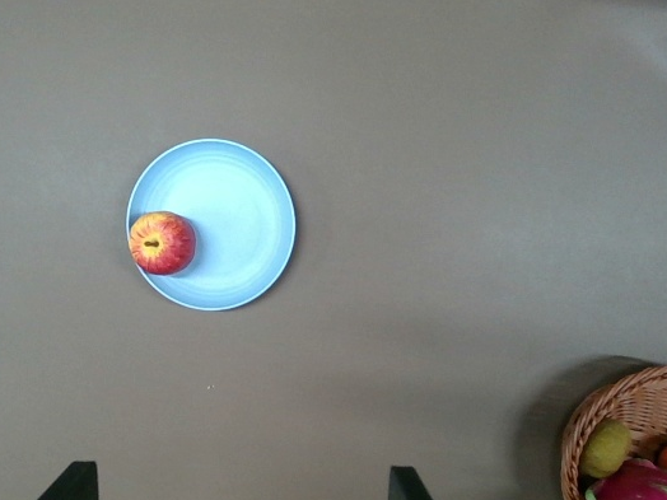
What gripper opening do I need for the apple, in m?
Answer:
0.073
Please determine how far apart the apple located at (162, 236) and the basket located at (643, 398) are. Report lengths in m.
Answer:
0.591
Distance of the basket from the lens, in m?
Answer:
0.577
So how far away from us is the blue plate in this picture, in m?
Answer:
0.585
